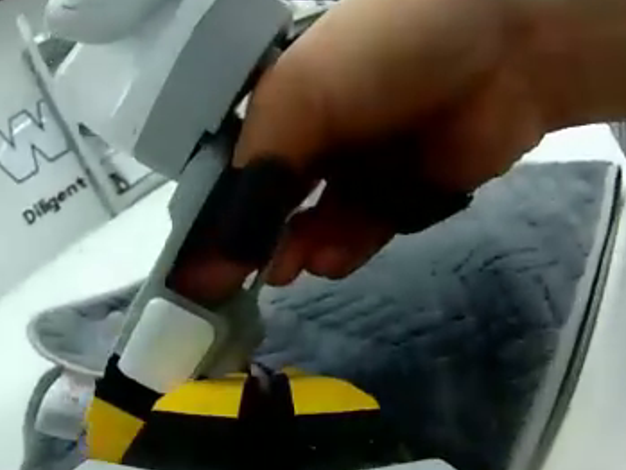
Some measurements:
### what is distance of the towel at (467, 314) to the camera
Roughly 6.1 inches from the viewpoint.

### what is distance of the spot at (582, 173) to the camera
Roughly 7.5 inches from the viewpoint.

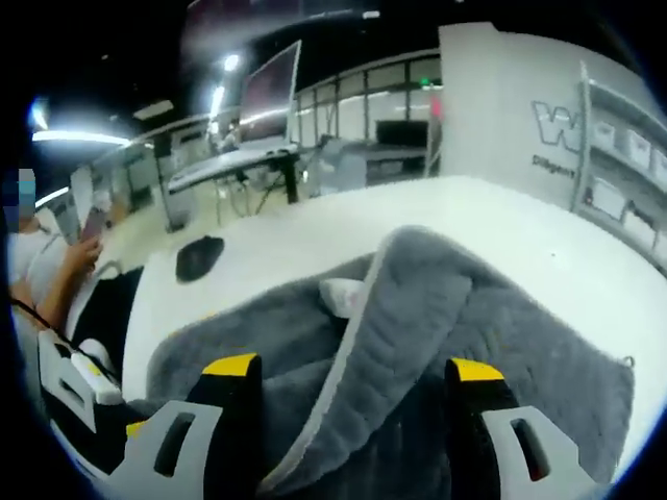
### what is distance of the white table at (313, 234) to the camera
Roughly 13.0 inches from the viewpoint.

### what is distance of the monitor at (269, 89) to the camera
Roughly 14.6 inches from the viewpoint.

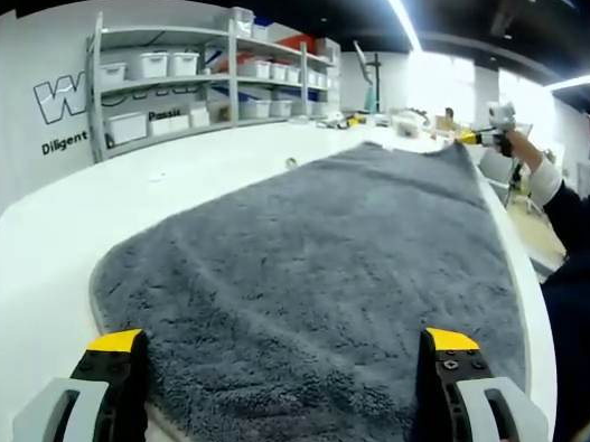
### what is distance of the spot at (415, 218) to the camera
Roughly 9.3 inches from the viewpoint.

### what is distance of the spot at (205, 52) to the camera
Roughly 94.9 inches from the viewpoint.

